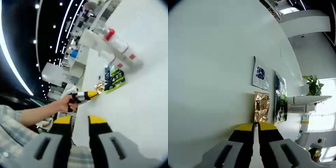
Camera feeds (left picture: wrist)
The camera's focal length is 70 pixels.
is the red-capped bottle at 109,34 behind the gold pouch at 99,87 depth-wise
no

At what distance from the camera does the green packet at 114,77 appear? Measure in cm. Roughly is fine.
28 centimetres

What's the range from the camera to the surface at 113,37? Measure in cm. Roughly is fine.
14 centimetres

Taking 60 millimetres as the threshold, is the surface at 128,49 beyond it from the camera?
yes

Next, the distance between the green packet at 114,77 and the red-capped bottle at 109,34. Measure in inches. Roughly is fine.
7 inches

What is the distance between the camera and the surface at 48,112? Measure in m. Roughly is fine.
0.30 metres

